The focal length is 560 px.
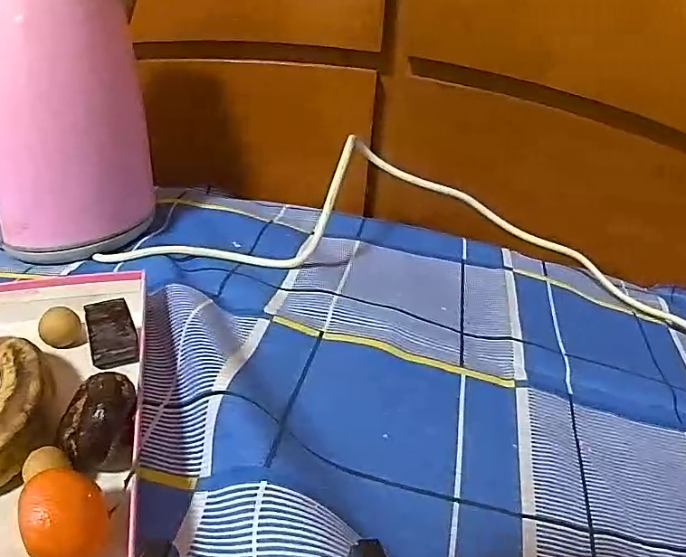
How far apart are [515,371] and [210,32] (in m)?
0.420

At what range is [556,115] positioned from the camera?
495mm

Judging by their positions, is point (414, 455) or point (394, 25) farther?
point (394, 25)

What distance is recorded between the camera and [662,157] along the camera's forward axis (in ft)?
1.592

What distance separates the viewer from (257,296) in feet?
1.269

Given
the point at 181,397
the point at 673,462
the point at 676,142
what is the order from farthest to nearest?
the point at 676,142 → the point at 673,462 → the point at 181,397

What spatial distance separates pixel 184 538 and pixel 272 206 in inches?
15.24

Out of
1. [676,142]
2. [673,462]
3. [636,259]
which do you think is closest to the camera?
[673,462]

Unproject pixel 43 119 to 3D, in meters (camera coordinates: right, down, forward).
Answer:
(-0.214, -0.130, 0.363)

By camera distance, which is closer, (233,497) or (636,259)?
(233,497)

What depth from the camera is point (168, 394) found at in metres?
0.284

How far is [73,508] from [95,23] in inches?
13.73

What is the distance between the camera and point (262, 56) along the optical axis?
521mm

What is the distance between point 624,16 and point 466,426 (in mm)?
412

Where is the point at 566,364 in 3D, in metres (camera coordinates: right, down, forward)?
(0.161, 0.054, 0.373)

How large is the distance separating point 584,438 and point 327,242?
26.9 centimetres

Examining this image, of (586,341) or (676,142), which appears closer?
(586,341)

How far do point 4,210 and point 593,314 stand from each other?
0.495 meters

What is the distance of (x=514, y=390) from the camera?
34.1 centimetres

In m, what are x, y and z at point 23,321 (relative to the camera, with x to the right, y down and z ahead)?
(-0.211, 0.021, 0.327)

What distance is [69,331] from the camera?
1.004ft

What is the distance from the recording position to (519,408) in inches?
12.85

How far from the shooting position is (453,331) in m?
0.392
